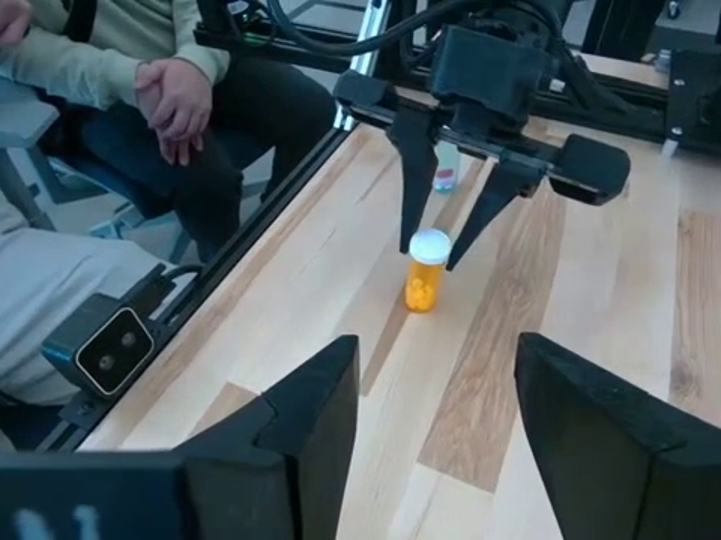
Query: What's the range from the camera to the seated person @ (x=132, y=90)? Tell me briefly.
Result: From where the picture was taken, the seated person @ (x=132, y=90) is about 32.0 in away.
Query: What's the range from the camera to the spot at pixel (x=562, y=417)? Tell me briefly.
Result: From where the picture was taken, the spot at pixel (x=562, y=417) is about 3.1 in away.
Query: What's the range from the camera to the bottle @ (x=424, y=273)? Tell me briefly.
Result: From where the picture was taken, the bottle @ (x=424, y=273) is about 12.7 in away.
